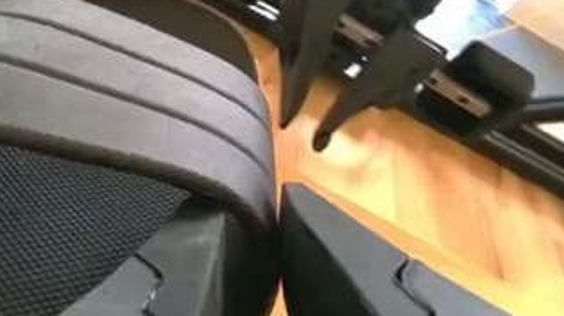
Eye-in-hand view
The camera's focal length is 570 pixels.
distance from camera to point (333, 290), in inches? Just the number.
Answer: 2.9
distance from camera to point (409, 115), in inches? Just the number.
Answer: 22.8
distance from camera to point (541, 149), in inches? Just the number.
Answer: 25.5
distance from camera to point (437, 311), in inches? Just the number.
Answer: 2.5
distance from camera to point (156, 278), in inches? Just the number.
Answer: 2.6
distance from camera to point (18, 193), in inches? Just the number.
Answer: 5.7
